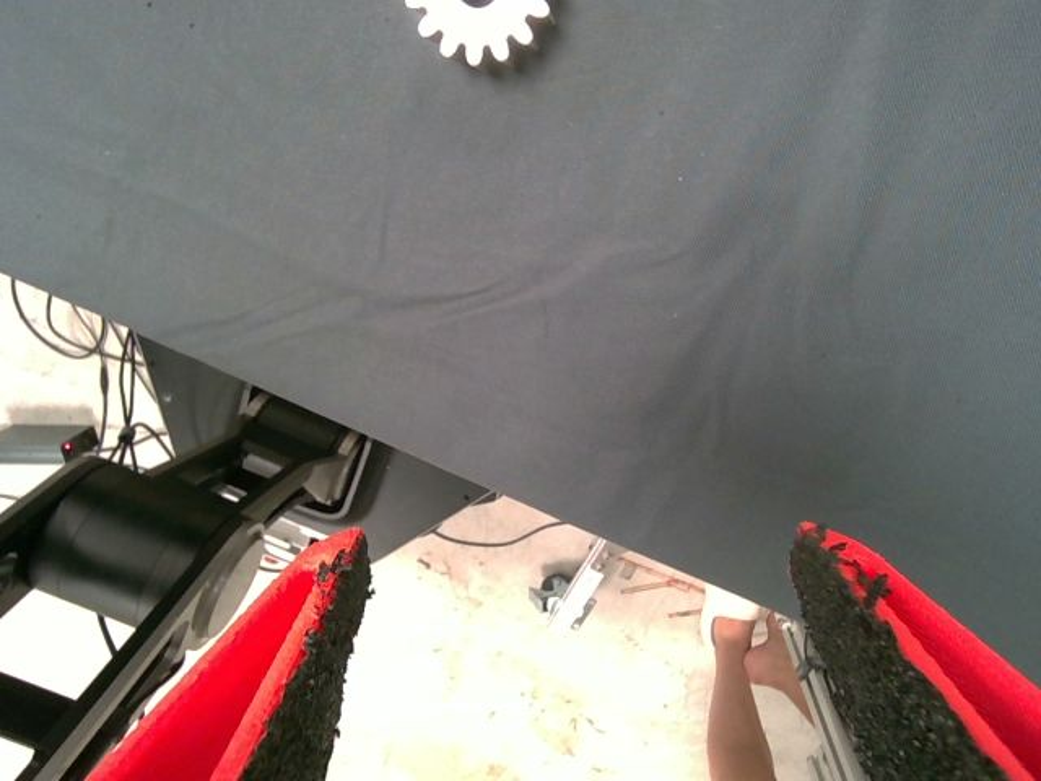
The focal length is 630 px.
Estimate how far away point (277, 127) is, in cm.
25.5
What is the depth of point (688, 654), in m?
1.506
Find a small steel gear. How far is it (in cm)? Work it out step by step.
Position in the image: (479, 25)
Edges: (420, 33), (532, 33)
Size in pixels = 532 - 420 = 112 px
Actual size ~ 3.9 cm
Depth = focal length * actual size / size in pixels = 630 * 3.9 / 112 = 21.9 cm
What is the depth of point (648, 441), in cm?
28.5
